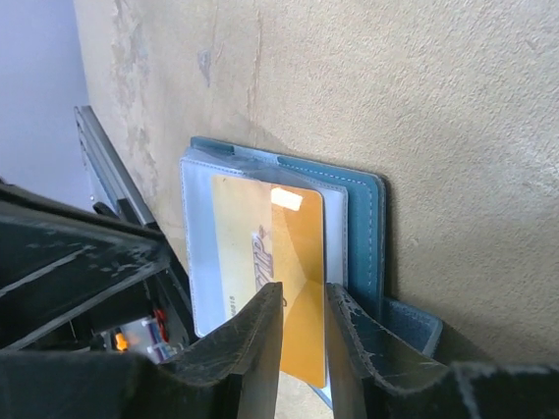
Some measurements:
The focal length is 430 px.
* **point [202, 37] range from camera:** 21.3 centimeters.
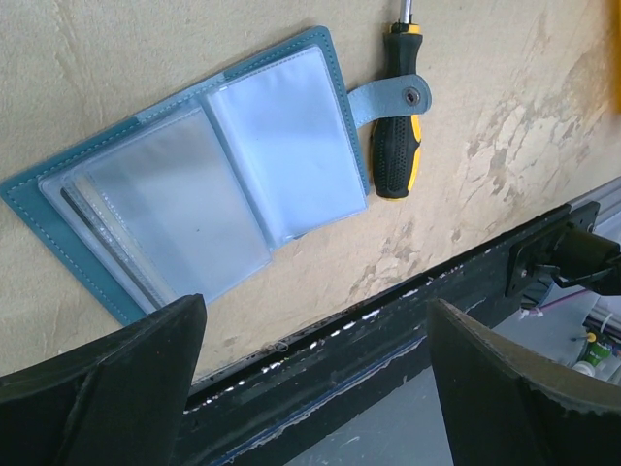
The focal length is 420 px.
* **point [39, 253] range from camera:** 18.1 centimeters.
